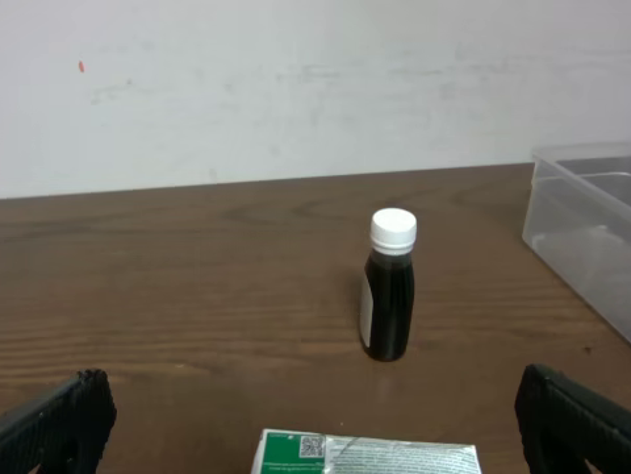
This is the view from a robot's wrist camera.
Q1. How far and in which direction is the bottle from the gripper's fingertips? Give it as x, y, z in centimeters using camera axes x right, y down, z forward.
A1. (5.9, -0.6, 19.4)

